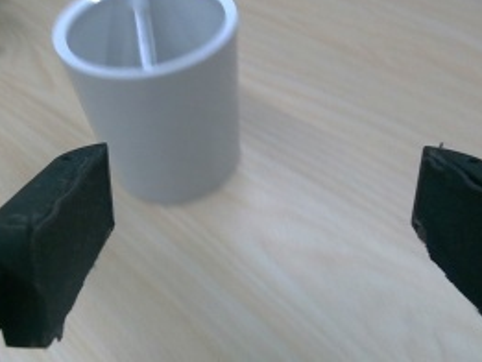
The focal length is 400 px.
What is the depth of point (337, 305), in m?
0.187
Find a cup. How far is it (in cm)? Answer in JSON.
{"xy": [154, 93], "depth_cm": 17.1}
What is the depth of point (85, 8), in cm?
20.6
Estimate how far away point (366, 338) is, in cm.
17.6
